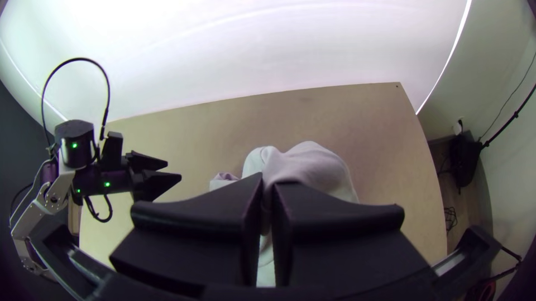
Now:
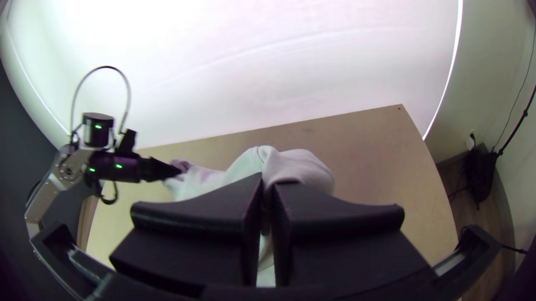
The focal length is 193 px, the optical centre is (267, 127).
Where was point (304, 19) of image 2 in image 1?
out of view
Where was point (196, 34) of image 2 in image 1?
out of view
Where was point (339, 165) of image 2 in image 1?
[337, 138]
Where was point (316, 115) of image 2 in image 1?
[313, 84]
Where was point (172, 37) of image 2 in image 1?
out of view
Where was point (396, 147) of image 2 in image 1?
[393, 125]
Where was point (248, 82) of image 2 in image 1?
[246, 48]
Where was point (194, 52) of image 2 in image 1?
[189, 14]
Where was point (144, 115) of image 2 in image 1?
[132, 83]
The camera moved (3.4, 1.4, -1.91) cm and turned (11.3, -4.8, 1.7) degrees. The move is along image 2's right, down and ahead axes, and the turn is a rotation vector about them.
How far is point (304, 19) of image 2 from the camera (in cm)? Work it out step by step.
Match in image 1: out of view, so can't triangulate
Estimated depth ≈ 37.9 cm
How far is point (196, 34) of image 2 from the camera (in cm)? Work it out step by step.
Match in image 1: out of view, so can't triangulate
Estimated depth ≈ 40.4 cm
